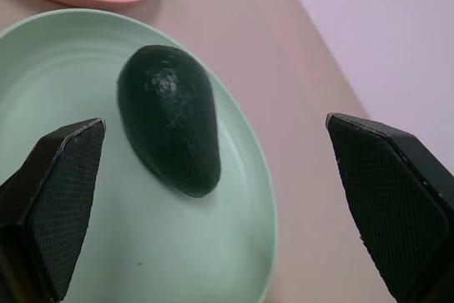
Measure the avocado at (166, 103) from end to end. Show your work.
Physical size ≈ 8.2 cm
Edges: (160, 45), (175, 190)
Size in pixels = √((175 − 160)² + (190 − 45)²) = 146 px
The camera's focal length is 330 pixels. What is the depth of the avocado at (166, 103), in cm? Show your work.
Distance from the camera = focal length × physical size / size in pixels = 330 × 8.2 / 146 = 18.5 cm
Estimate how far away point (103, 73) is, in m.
0.20
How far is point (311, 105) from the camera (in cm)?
40.3
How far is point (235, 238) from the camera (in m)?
0.20
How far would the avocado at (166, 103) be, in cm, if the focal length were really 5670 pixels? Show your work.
Distance from the camera = focal length × physical size / size in pixels = 5670 × 8.2 / 146 = 318.5 cm
